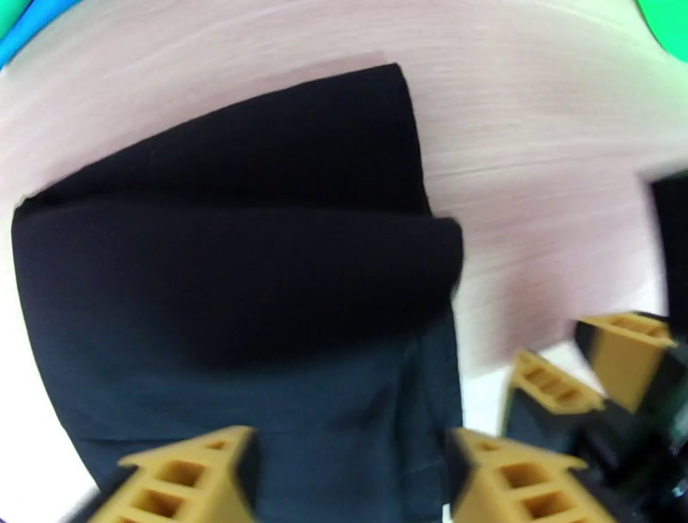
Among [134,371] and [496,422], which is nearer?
[134,371]

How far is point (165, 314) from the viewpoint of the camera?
0.13 meters

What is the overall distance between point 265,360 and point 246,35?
14.0 cm

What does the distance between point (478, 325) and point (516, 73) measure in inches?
4.86

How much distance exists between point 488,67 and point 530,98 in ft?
0.08

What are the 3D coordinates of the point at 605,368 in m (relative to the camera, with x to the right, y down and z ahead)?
(0.122, 0.047, 0.133)

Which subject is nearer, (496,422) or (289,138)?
(289,138)

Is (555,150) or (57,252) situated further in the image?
(555,150)

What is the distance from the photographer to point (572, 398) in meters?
0.11

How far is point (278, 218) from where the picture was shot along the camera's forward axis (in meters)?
0.13

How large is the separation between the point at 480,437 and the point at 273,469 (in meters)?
0.12

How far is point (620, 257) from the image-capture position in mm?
162

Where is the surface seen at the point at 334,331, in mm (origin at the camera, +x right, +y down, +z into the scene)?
(-6, 24, 138)

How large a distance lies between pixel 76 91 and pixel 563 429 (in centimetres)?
25.4

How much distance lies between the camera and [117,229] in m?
0.12

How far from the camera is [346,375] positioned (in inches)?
5.73

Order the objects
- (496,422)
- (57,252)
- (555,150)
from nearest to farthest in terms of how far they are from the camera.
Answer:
(57,252) < (555,150) < (496,422)

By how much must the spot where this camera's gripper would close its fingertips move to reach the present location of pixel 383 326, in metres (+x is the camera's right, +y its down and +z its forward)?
(0.011, -0.026, 0.050)

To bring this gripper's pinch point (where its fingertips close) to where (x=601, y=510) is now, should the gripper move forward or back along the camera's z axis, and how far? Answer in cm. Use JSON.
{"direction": "back", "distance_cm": 4.8}

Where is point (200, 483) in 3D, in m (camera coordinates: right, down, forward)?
(-0.032, 0.045, 0.061)

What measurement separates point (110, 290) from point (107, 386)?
0.05 meters

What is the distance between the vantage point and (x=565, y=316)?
16.4 cm

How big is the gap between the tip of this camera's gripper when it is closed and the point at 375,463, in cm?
8.0

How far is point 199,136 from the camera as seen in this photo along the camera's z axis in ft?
0.43

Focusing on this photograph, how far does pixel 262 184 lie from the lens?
0.452 ft

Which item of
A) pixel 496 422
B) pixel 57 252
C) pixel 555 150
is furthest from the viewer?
pixel 496 422

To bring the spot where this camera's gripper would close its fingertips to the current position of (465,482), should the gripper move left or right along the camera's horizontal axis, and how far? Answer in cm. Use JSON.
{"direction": "right", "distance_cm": 2.7}
